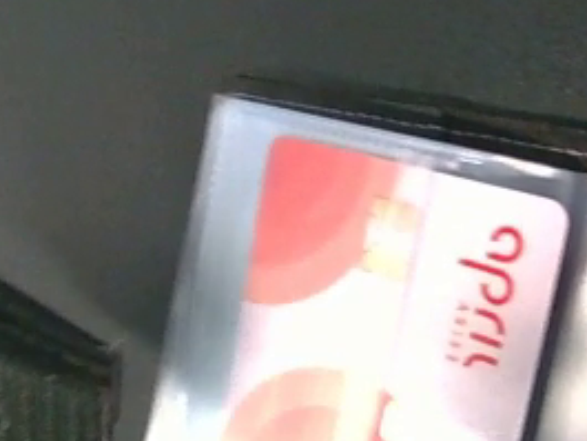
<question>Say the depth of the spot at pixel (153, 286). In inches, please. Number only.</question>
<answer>7.5</answer>
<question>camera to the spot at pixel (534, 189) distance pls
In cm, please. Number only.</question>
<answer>11.2</answer>
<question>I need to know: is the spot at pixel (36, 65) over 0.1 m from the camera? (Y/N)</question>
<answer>Y</answer>
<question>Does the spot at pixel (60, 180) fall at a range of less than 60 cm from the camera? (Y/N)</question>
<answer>Y</answer>
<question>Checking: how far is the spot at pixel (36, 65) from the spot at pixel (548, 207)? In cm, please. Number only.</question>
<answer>16.8</answer>
